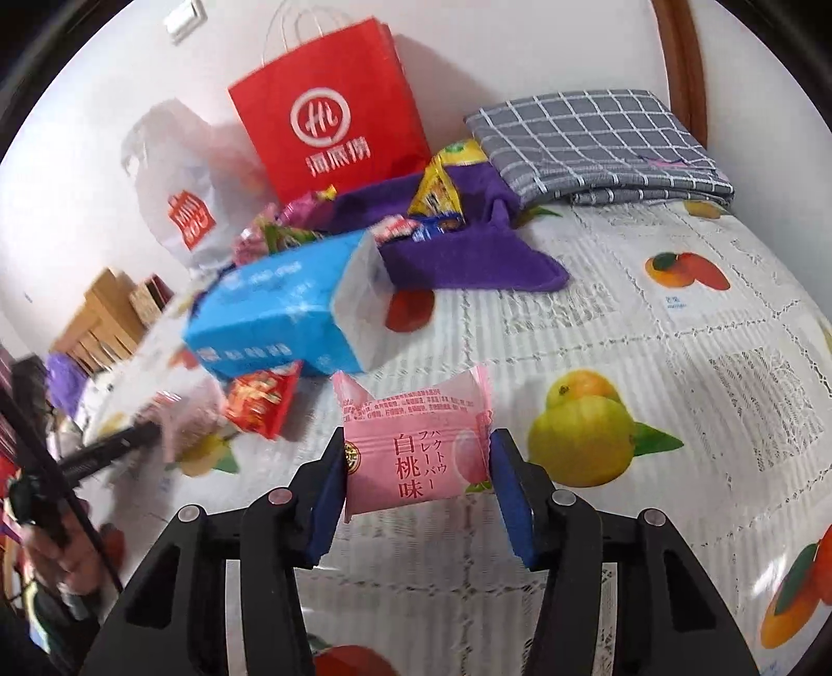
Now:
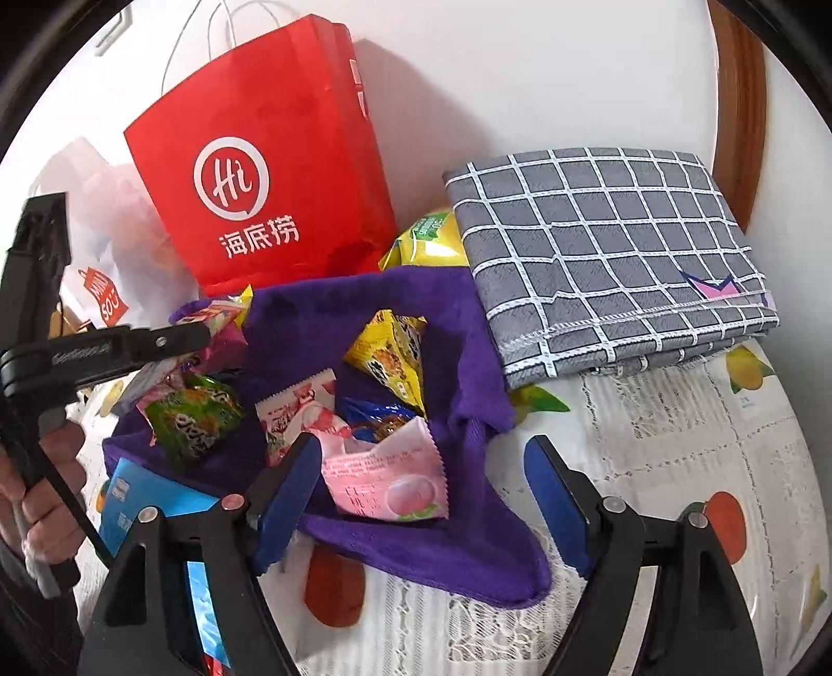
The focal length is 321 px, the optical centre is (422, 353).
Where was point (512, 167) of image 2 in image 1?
[509, 108]
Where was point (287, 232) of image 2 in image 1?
[361, 150]
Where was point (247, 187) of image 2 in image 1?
[334, 122]
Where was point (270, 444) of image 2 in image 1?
hidden
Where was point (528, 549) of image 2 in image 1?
[545, 256]
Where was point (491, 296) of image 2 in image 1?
[501, 164]
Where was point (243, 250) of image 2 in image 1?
[325, 167]
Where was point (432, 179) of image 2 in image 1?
[456, 124]
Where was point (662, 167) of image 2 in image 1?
[619, 99]
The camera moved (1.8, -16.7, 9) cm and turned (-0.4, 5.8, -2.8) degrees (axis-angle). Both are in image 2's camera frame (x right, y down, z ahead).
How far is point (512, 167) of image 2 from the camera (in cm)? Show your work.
In image 1: (509, 108)
Lens distortion: too large to triangulate
Depth ≈ 26.7 cm
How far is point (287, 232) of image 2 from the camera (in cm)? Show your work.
In image 1: (361, 150)
Lens distortion: too large to triangulate
Depth ≈ 25.7 cm
